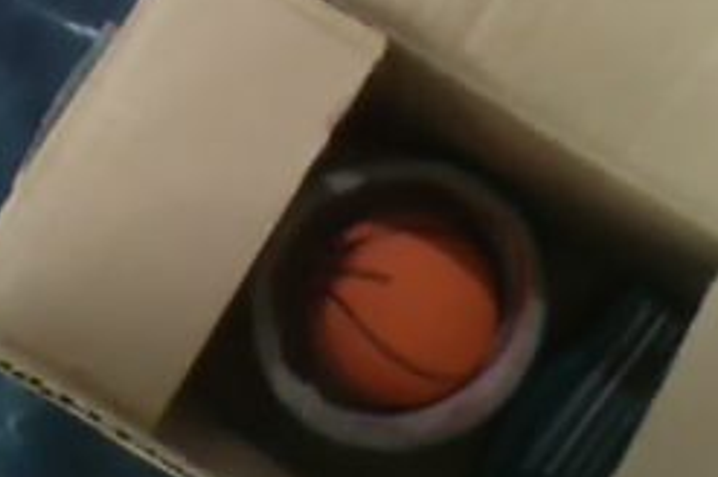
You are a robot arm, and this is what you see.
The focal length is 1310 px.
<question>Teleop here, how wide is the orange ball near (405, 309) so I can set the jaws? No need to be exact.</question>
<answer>0.05 m.</answer>
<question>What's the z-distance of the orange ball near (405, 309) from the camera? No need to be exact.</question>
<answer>0.38 m.</answer>
